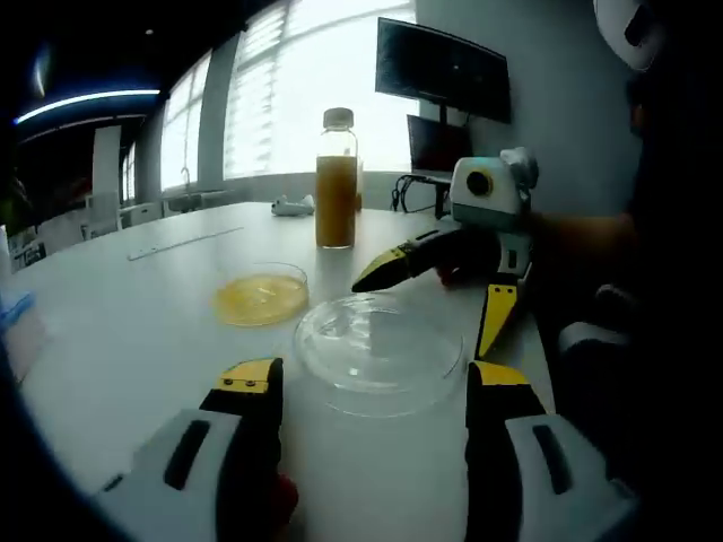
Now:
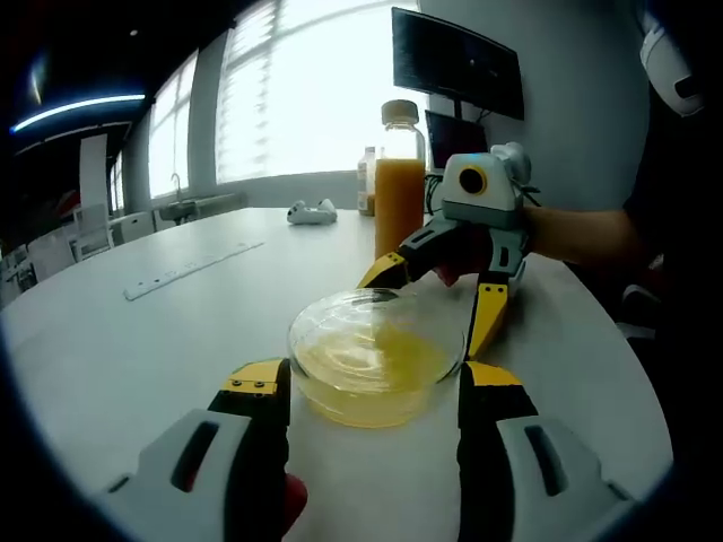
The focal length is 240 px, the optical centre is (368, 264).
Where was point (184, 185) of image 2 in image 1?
[193, 179]
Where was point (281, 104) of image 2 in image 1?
[286, 106]
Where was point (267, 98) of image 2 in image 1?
[273, 100]
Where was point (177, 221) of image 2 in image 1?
[184, 212]
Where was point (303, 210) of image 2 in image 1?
[284, 203]
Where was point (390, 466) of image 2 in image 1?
[236, 350]
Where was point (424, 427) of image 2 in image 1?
[271, 334]
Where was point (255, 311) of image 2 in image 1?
[215, 267]
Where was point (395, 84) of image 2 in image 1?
[378, 90]
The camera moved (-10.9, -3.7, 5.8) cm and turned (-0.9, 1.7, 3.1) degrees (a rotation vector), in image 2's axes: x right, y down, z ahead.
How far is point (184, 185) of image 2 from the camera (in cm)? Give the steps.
In image 1: (193, 179)
Lens distortion: too large to triangulate
Estimated depth ≈ 214.1 cm
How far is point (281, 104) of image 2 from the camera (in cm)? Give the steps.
In image 1: (286, 106)
Lens distortion: too large to triangulate
Estimated depth ≈ 135.8 cm
